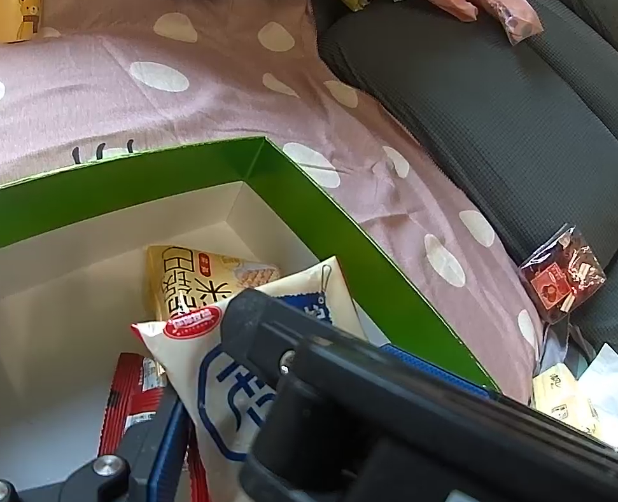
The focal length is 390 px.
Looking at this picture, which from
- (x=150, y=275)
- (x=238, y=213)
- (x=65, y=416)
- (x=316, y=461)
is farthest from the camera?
(x=238, y=213)

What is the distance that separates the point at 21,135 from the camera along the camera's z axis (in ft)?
0.726

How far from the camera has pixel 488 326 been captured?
38.7 centimetres

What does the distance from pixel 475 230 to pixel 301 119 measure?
0.976ft

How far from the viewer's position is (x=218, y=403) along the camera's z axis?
0.336 feet

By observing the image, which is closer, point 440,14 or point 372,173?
point 372,173

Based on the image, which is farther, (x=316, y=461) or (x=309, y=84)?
(x=309, y=84)

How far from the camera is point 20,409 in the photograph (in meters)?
0.122

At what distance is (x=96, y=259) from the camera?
187 mm

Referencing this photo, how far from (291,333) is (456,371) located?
0.137 m

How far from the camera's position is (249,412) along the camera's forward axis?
0.108 meters

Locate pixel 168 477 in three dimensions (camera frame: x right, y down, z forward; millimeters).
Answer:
(-30, 50, 72)

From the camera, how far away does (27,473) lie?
107 mm

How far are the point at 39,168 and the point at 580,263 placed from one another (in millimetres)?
636

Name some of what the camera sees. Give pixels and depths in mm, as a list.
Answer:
- grey sofa [510, 89]: 574 mm
- green box [78, 196]: 149 mm
- blue label [217, 387]: 104 mm
- red packet [128, 406]: 136 mm
- yellow packet [186, 273]: 175 mm

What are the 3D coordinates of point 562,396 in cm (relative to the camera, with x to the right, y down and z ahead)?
(28.6, 14.7, 34.3)

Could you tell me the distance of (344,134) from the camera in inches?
19.43

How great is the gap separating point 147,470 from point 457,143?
0.637m
